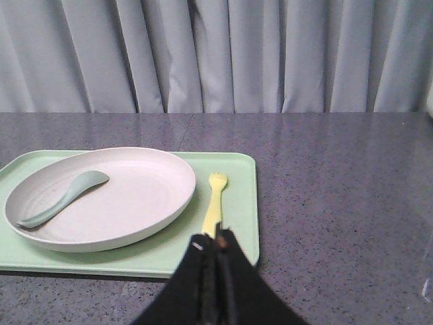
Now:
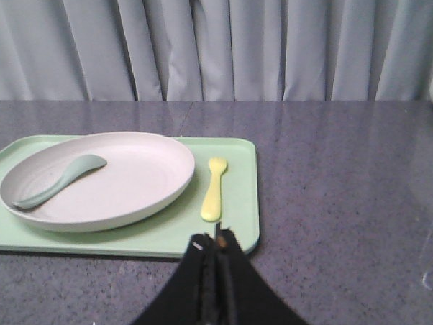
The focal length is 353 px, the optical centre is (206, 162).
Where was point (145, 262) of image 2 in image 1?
[148, 283]
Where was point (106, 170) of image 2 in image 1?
[108, 187]
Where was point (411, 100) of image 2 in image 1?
[408, 112]
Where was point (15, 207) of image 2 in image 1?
[20, 226]
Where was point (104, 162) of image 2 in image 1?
[106, 179]
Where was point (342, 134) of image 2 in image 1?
[341, 147]
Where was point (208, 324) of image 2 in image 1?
on the gripper
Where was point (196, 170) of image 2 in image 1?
[197, 187]
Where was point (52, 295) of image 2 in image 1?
[57, 317]
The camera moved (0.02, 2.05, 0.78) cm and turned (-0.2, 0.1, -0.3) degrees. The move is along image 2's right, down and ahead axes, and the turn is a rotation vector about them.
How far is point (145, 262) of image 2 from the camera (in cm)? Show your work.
In image 1: (148, 283)
Lens distortion: small
Without the rotation = (148, 283) rotated by (0.2, -0.1, 0.3) degrees = (147, 281)
Shift in y = 281 − 262 = 19 px
Pixels from centre = 281 − 162 = 119 px
Depth = (focal length × move down − pixels from centre × move ahead) / shift = (353 × 2.05 − 119 × 0.78) / 19 = (723.65 − 92.82) / 19 = 630.83 / 19 = 33.2 cm
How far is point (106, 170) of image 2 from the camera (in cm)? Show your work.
In image 1: (108, 187)
Lens distortion: small
Without the rotation = (108, 187) rotated by (0.2, -0.1, 0.3) degrees = (107, 185)
Shift in y = 185 − 170 = 15 px
Pixels from centre = 185 − 162 = 23 px
Depth = (focal length × move down − pixels from centre × move ahead) / shift = (353 × 2.05 − 23 × 0.78) / 15 = (723.65 − 17.94) / 15 = 705.71 / 15 = 47.0 cm
